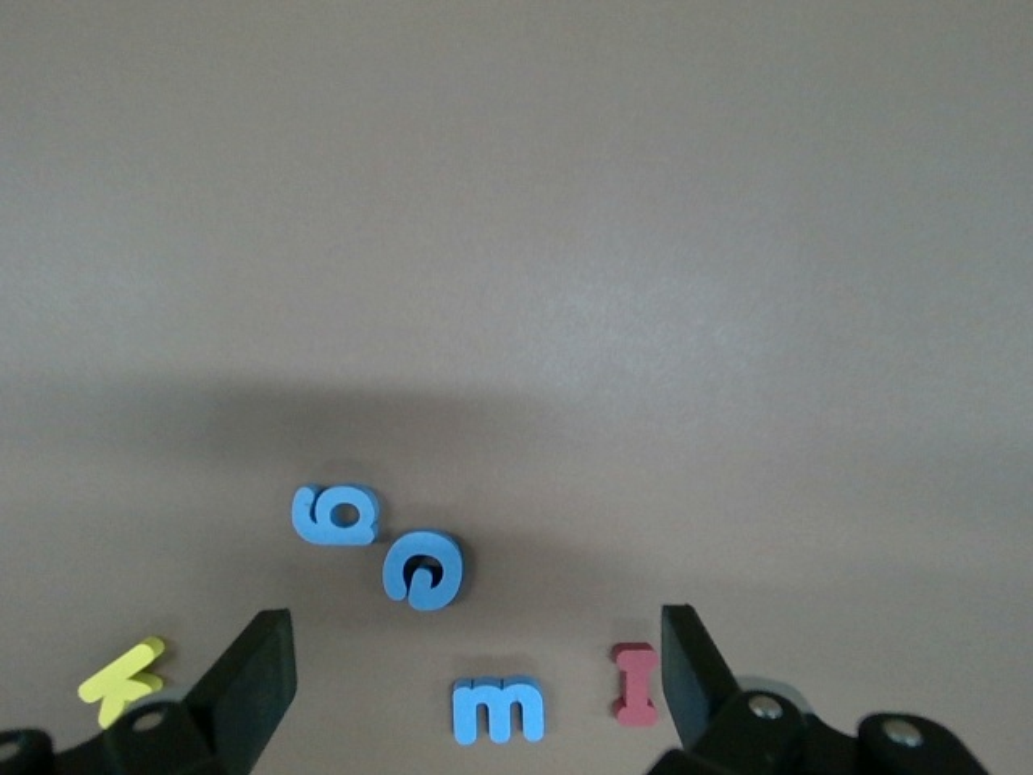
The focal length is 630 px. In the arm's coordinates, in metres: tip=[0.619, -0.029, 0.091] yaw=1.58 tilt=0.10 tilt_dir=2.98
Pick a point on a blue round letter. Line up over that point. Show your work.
Blue round letter: at (425, 570)
Going straight down, the gripper lands at: (488, 532)
Offset right in the image ≈ -0.025 m
Offset up in the image ≈ -0.013 m
Image right, in the arm's axes = (cos(yaw), sin(yaw)) = (cos(1.58), sin(1.58)) = (-0.009, 1.000)
Image up, in the arm's axes = (-sin(yaw), cos(yaw)) = (-1.000, -0.009)
Move = offset right · image right + offset up · image up = -0.025 · (-0.009, 1.000) + (-0.013) · (-1.000, -0.009) = (0.013, -0.025) m
Target = tip + move = (0.619, -0.029) + (0.013, -0.025) = (0.632, -0.054) m
Length of the move = √(0.013² + (-0.025)²) = 0.028 m
Lined up before moving (within 0.02 m)? 0.028 ≥ 0.02, so no
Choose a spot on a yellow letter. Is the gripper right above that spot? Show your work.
Yellow letter: at (121, 680)
Going straight down, the gripper lands at: (488, 532)
Offset right in the image ≈ -0.146 m
Offset up in the image ≈ -0.054 m
Image right, in the arm's axes = (cos(yaw), sin(yaw)) = (cos(1.58), sin(1.58)) = (-0.009, 1.000)
Image up, in the arm's axes = (-sin(yaw), cos(yaw)) = (-1.000, -0.009)
Move = offset right · image right + offset up · image up = -0.146 · (-0.009, 1.000) + (-0.054) · (-1.000, -0.009) = (0.055, -0.146) m
Target = tip + move = (0.619, -0.029) + (0.055, -0.146) = (0.674, -0.175) m
Length of the move = √(0.055² + (-0.146)²) = 0.156 m
Lined up (within 0.02 m)? 0.156 ≥ 0.02, so no
